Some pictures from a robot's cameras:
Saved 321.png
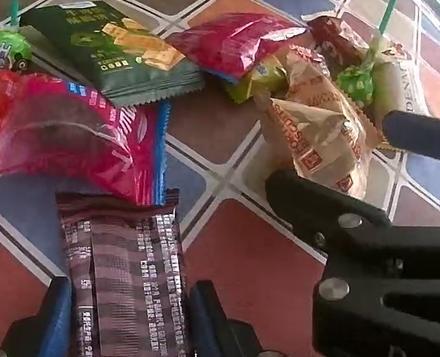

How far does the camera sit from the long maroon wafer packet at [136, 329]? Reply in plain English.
10.6 cm from the camera.
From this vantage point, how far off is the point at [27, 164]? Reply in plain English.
The depth is 11.6 cm.
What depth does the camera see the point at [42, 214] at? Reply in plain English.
About 12.8 cm.
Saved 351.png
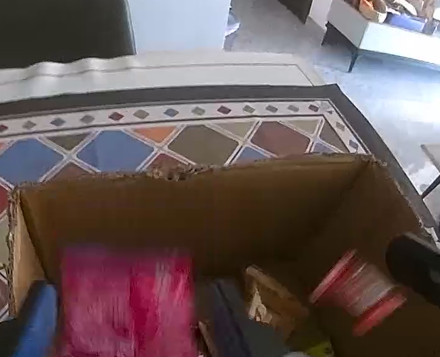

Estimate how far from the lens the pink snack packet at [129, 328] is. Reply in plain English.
Somewhere near 9.9 cm.
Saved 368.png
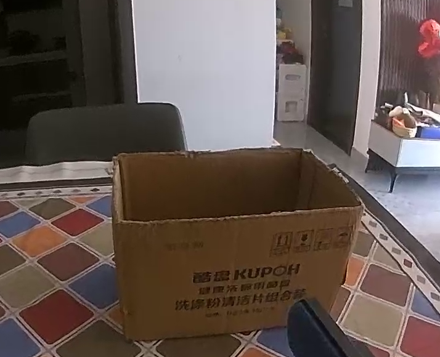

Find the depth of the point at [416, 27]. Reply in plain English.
It's about 236.3 cm away.
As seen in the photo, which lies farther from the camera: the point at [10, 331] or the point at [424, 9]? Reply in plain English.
The point at [424, 9] is more distant.
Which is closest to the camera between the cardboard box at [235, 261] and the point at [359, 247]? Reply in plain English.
Closer: the cardboard box at [235, 261]
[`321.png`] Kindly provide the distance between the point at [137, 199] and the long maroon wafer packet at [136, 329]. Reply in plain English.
4.3 cm
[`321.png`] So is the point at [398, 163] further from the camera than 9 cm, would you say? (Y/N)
Y
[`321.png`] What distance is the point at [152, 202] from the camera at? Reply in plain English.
That's 12.9 cm.
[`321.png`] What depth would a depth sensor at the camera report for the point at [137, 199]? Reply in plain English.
Looks like 12.4 cm.
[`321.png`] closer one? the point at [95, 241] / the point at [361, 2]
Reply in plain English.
The point at [95, 241] is the nearer one.
